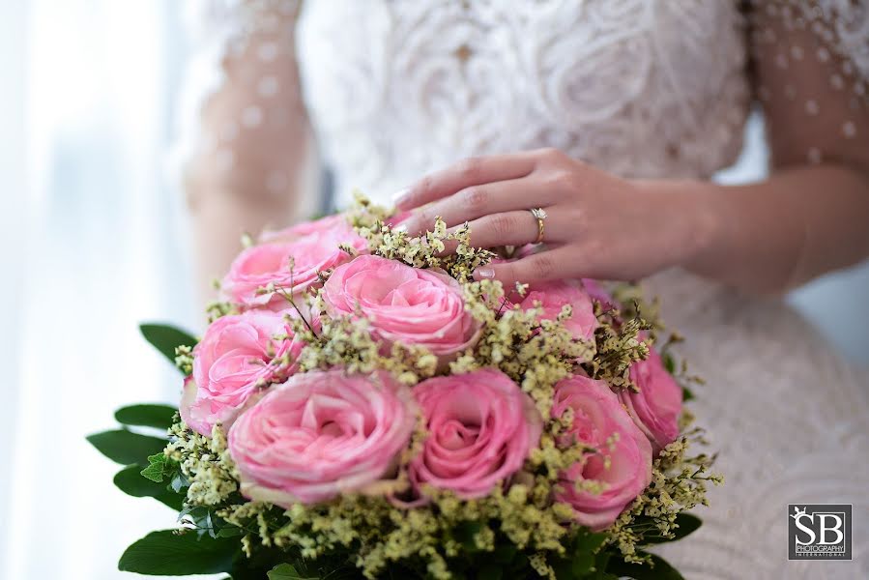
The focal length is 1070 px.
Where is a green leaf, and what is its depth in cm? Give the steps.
Pixel: (127, 446)
Opposite edges: (88, 441), (162, 449)
Size in pixels = √((162 - 88)² + (449 - 441)²) = 74 px
Physical size ≈ 3.9 cm
Distance from the camera = focal length · physical size / size in pixels = 1070 · 3.9 / 74 = 56.4 cm
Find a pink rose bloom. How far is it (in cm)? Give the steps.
Pixel: (322, 436)
Opposite edges: (237, 465), (415, 405)
Size in pixels = √((415 - 237)² + (465 - 405)²) = 188 px
Physical size ≈ 8.1 cm
Distance from the camera = focal length · physical size / size in pixels = 1070 · 8.1 / 188 = 46.1 cm
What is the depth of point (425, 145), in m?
0.772
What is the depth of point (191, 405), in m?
0.503
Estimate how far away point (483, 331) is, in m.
0.493
